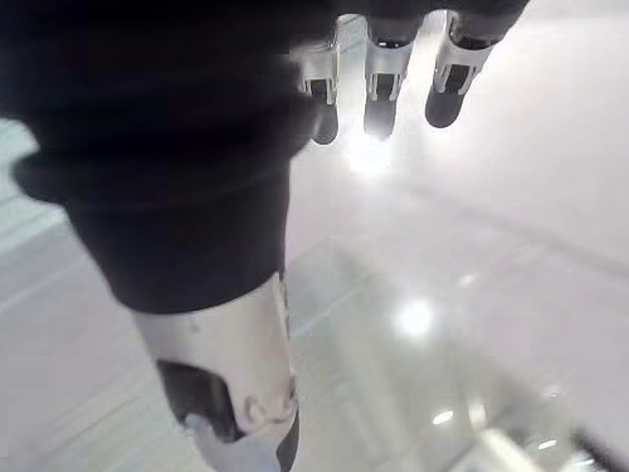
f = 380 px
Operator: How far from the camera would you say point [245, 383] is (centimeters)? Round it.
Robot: 7 cm
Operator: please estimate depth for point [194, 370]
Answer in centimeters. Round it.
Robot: 7 cm
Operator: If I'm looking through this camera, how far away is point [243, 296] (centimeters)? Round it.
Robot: 7 cm
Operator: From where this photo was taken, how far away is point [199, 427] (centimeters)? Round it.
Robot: 8 cm
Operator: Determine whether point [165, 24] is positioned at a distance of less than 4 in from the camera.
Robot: yes
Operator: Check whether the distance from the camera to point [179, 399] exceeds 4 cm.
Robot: yes
